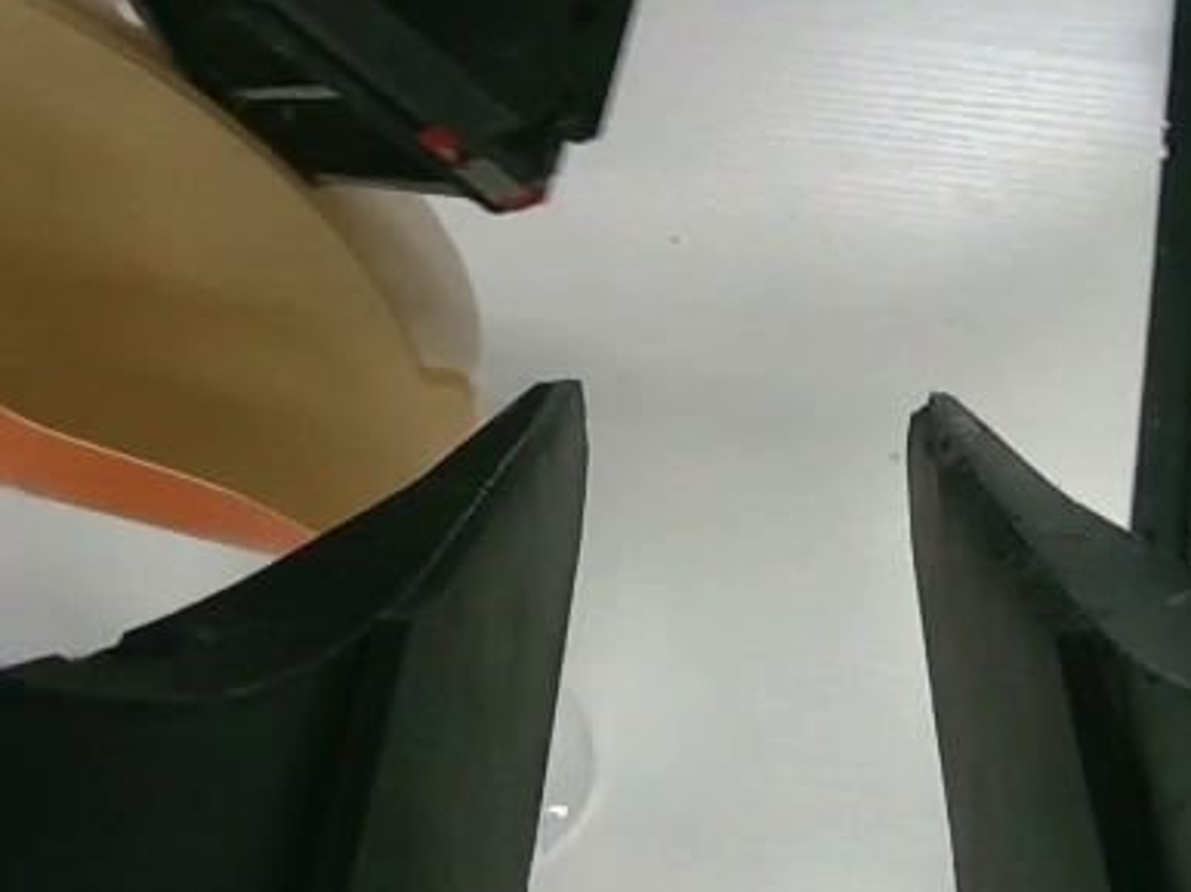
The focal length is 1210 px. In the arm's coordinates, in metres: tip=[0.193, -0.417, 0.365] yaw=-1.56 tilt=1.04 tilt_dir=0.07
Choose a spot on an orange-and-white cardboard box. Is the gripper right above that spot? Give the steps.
Orange-and-white cardboard box: at (131, 322)
Where the gripper would land: (838, 458)
Error right in the picture ≈ -0.118 m
Error up in the picture ≈ 0.020 m
Picture right, in the arm's axes = (cos(yaw), sin(yaw)) = (cos(-1.56), sin(-1.56)) = (0.011, -1.000)
Picture up, in the arm's axes = (-sin(yaw), cos(yaw)) = (1.000, 0.011)
Move = error right * picture right + error up * picture up = -0.118 * (0.011, -1.000) + 0.020 * (1.000, 0.011) = (0.019, 0.118) m
Target = tip + move = (0.193, -0.417) + (0.019, 0.118) = (0.212, -0.299) m
Distance to move = sqrt(0.019^2 + 0.118^2) = 0.120 m
Lined up (within 0.02 m)? 0.120 >= 0.02, so no
